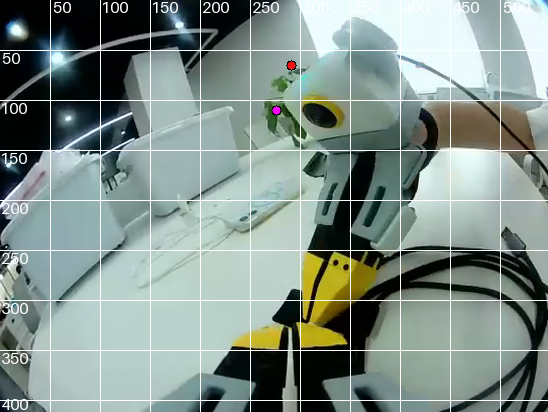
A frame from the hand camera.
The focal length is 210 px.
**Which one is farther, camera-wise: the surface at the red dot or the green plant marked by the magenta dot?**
The surface at the red dot.

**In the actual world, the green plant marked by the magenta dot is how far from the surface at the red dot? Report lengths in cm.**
Approximately 214.0 cm.

